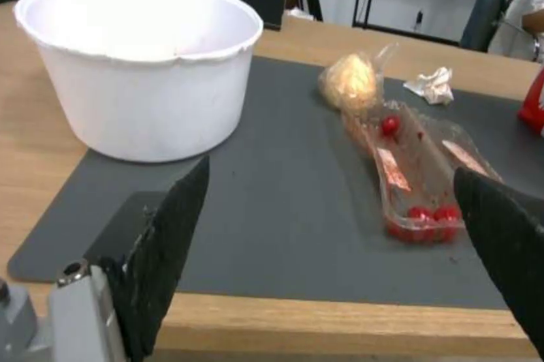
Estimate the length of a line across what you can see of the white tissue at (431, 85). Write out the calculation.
Real size ≈ 7.4 cm
Opposite edges: (404, 87), (449, 85)
Apparent size = √((449 − 404)² + (87 − 85)²) = 45 px
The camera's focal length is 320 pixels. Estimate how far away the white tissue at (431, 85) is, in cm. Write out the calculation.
Depth = focal length × real size / apparent size = 320 × 7.4 / 45 = 52.6 cm
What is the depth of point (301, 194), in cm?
32.6
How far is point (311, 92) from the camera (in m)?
0.49
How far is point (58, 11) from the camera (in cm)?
32.7
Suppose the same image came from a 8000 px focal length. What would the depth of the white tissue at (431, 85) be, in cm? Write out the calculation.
Depth = focal length × real size / apparent size = 8000 × 7.4 / 45 = 1315.6 cm
